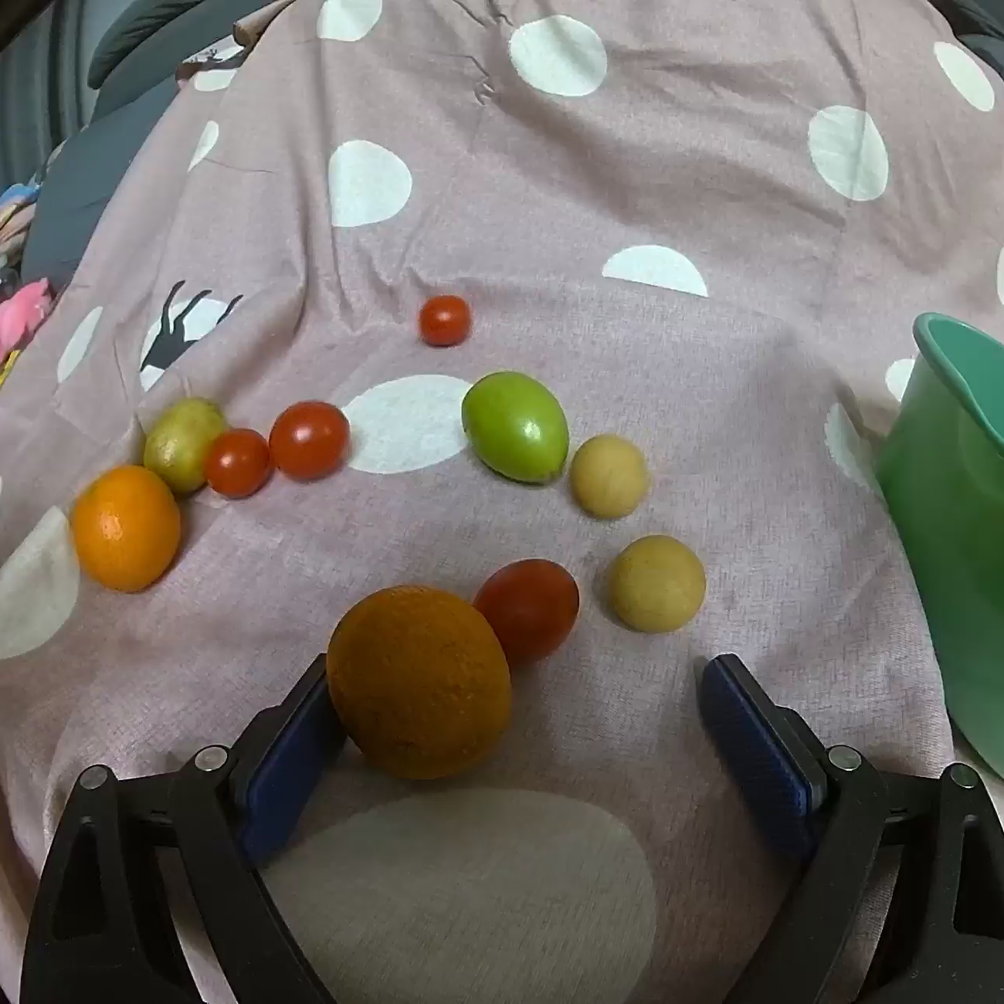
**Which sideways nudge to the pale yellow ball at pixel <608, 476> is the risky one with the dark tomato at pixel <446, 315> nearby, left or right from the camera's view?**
left

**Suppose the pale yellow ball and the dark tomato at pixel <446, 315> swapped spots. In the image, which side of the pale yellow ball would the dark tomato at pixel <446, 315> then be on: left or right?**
right

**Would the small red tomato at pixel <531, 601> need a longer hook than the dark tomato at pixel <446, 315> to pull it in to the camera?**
no

